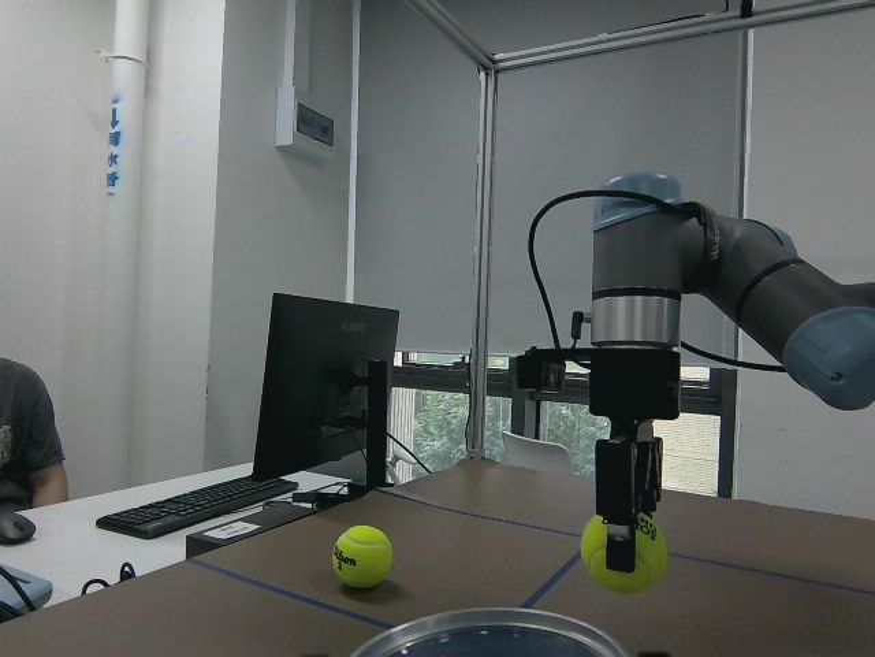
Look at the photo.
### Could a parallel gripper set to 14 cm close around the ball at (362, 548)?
yes

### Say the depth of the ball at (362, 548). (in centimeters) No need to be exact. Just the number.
71

